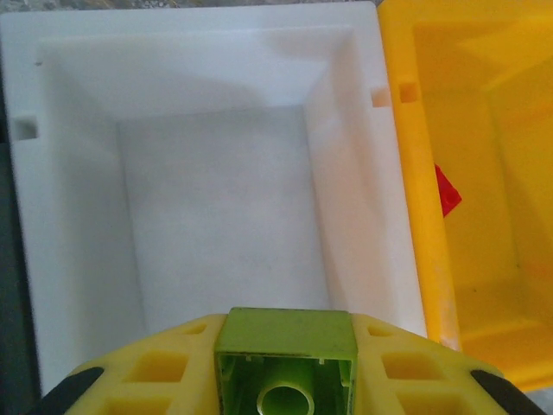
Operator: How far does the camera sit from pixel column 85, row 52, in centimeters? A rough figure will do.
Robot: Maybe 11 centimeters.
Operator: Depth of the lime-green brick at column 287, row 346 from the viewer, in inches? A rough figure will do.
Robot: That's 3 inches.
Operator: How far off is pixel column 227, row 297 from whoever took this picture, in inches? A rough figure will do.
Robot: Close to 7 inches.
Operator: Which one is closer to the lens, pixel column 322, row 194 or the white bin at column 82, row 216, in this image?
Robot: That's the white bin at column 82, row 216.
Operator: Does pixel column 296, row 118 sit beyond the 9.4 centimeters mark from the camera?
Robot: Yes
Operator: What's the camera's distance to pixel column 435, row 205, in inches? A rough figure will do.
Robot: 5 inches or so.
